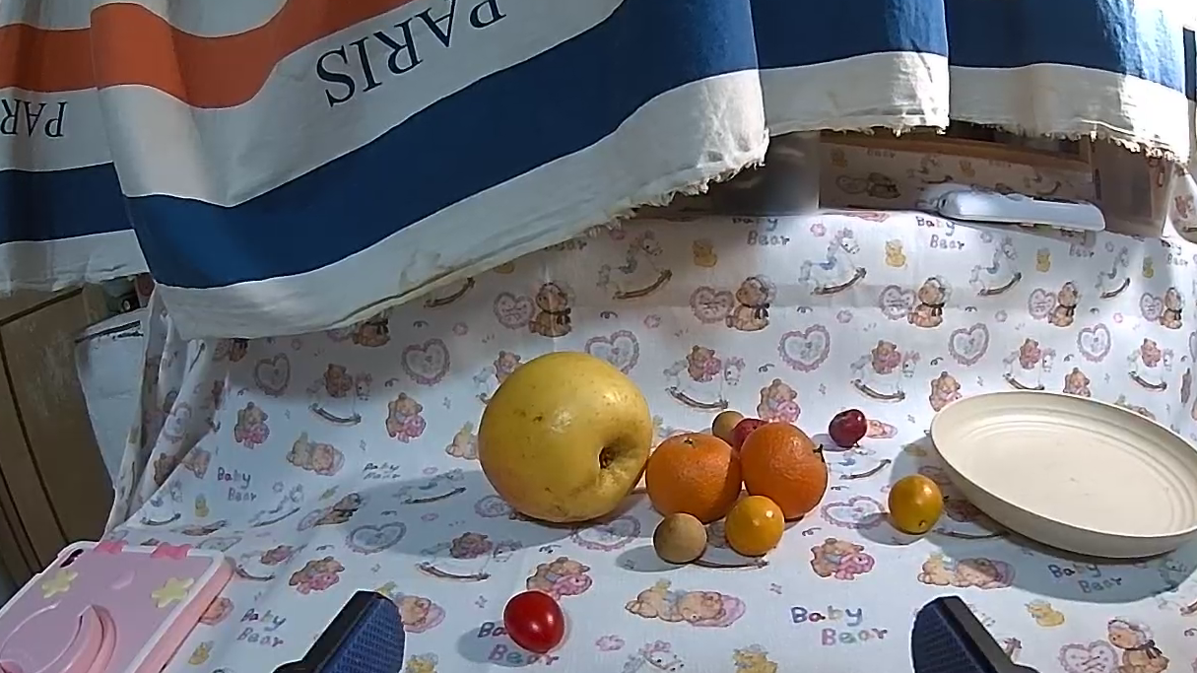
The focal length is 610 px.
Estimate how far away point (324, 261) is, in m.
0.317
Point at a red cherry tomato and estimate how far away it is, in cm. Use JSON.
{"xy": [534, 620], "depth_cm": 22.2}
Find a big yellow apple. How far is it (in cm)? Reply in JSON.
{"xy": [565, 437], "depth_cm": 27.5}
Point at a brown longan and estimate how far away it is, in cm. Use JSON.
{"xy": [679, 536], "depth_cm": 27.2}
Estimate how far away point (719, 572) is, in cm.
27.1
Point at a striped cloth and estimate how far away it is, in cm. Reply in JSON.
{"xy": [509, 12], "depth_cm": 28.1}
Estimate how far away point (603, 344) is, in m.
0.402
